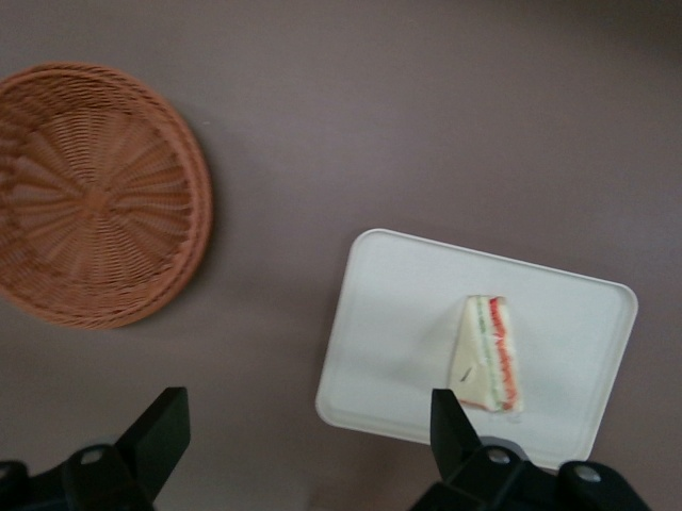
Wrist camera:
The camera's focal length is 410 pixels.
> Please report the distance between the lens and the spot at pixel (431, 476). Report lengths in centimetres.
The camera is 56 centimetres from the spot at pixel (431, 476).
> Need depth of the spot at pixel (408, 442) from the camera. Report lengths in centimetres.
56 centimetres, roughly.
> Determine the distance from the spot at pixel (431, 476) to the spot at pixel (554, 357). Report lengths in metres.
I'd say 0.23 metres.
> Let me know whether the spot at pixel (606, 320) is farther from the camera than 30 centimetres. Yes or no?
Yes
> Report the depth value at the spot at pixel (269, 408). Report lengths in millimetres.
Looks like 547 millimetres.
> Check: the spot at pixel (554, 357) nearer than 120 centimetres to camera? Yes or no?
Yes
